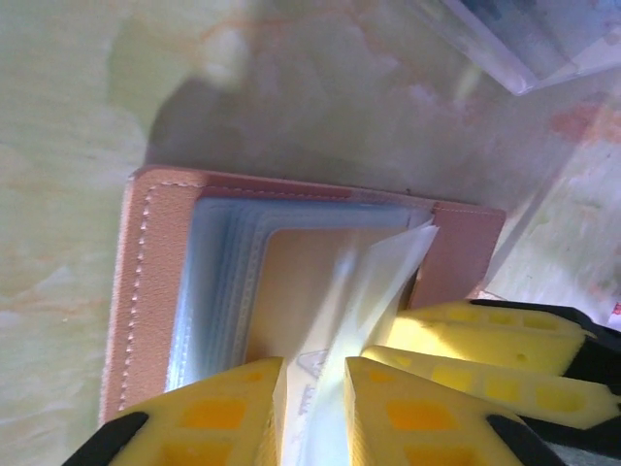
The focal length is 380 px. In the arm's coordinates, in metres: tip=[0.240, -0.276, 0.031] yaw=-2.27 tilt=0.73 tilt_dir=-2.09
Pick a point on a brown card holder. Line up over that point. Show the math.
Brown card holder: at (162, 194)
Going straight down, the gripper lands at: (299, 340)
Error right in the image ~ -0.027 m
Error up in the image ~ 0.044 m
Image right, in the arm's axes = (cos(yaw), sin(yaw)) = (cos(-2.27), sin(-2.27)) = (-0.644, -0.765)
Image up, in the arm's axes = (-sin(yaw), cos(yaw)) = (0.765, -0.644)
Move = error right * image right + error up * image up = -0.027 * (-0.644, -0.765) + 0.044 * (0.765, -0.644) = (0.051, -0.008) m
Target = tip + move = (0.240, -0.276) + (0.051, -0.008) = (0.291, -0.284) m
Length of the move = sqrt(0.051**2 + (-0.008)**2) = 0.052 m
Already lined up (within 0.02 m)? 0.052 >= 0.02, so no
